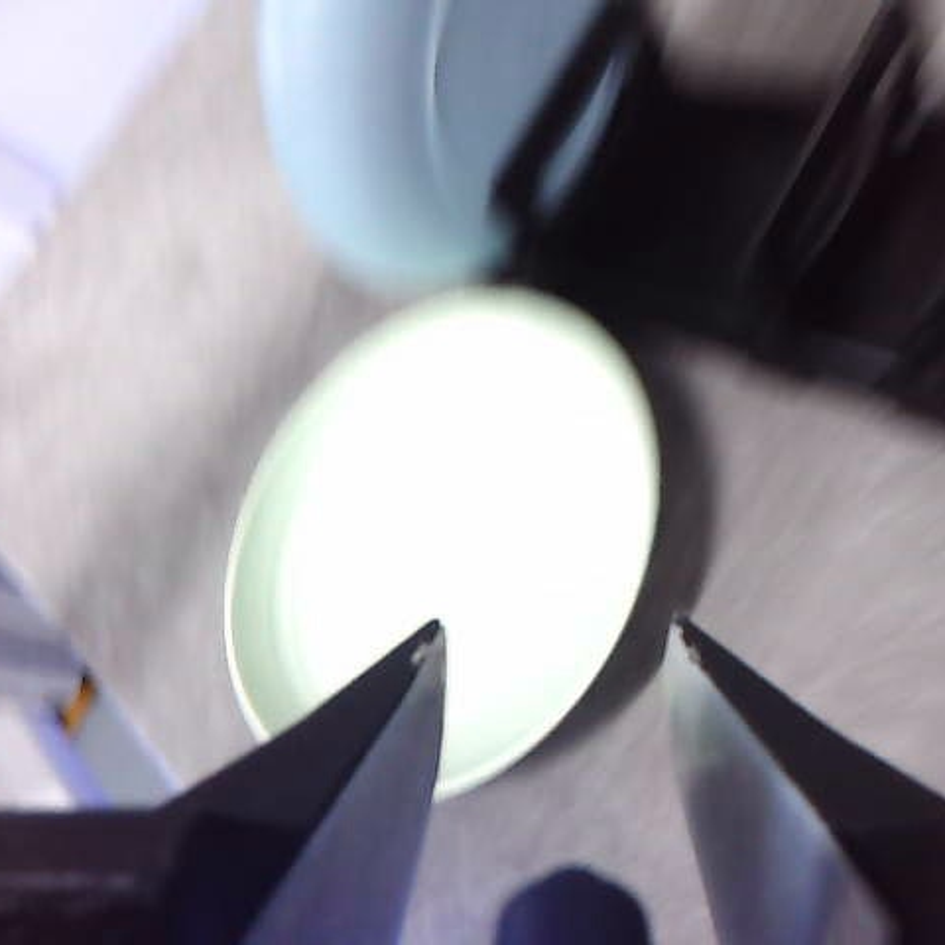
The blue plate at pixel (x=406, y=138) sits 20 cm from the gripper's fingertips.
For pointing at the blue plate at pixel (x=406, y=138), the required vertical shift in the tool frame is up.
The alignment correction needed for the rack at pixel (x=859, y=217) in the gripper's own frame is 10 cm right and 4 cm up.
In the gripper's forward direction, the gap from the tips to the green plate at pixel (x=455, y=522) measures 21 cm.
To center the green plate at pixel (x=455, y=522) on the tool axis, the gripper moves 4 cm left and 8 cm down.
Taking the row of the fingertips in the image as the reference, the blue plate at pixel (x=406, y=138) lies above it.
